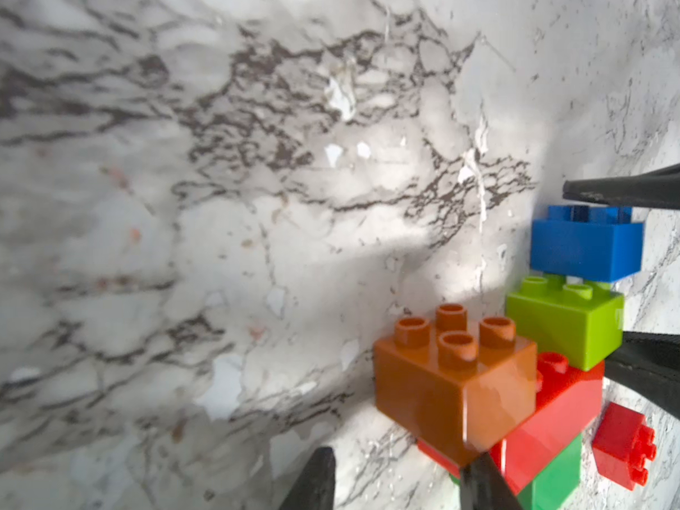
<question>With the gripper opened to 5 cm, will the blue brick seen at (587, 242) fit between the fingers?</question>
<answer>yes</answer>
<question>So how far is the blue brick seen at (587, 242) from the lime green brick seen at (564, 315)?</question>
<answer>About 2.6 cm.</answer>
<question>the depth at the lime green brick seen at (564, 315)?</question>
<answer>12.3 cm, roughly.</answer>
